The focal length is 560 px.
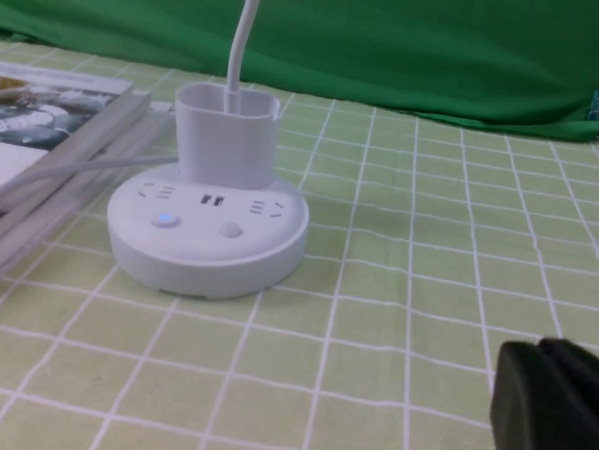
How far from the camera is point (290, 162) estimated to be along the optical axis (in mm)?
536

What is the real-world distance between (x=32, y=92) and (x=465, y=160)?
41.3 centimetres

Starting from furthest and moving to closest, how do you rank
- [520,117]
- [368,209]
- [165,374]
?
[520,117] → [368,209] → [165,374]

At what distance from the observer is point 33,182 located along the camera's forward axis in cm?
39.3

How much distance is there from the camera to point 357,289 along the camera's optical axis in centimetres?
38.5

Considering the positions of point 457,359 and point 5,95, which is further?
point 5,95

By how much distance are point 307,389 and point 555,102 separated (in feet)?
1.671

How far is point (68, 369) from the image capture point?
303mm

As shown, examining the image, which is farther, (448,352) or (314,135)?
(314,135)

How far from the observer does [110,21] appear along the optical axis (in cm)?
71.2

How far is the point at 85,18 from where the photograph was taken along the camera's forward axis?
0.720 meters

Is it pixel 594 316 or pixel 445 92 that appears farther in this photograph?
pixel 445 92

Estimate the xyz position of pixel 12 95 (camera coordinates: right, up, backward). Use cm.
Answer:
(-24.0, 10.8, -48.6)

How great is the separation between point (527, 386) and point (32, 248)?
0.355m

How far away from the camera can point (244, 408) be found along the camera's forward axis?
29.4cm

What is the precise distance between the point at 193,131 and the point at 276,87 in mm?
330

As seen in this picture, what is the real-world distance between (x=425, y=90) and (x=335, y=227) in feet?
1.028

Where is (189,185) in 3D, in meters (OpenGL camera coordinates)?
(-0.079, 0.028, -0.408)

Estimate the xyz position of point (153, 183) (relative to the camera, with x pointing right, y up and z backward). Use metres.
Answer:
(-0.103, 0.029, -0.405)

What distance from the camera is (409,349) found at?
0.343 m

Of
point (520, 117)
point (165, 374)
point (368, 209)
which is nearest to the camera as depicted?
point (165, 374)

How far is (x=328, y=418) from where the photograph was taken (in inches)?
11.61

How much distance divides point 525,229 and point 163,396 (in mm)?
334
